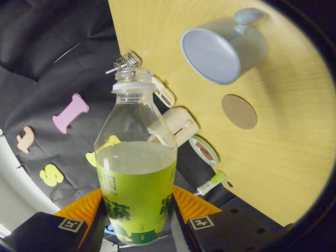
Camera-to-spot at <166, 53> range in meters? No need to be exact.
0.39
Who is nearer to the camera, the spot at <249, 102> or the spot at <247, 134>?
spot at <249, 102>
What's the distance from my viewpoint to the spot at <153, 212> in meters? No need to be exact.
0.09
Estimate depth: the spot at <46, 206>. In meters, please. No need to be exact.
0.77
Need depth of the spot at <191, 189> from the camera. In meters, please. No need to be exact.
0.85
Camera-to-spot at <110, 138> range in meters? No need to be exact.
0.08
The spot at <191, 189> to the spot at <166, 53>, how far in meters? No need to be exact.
0.90
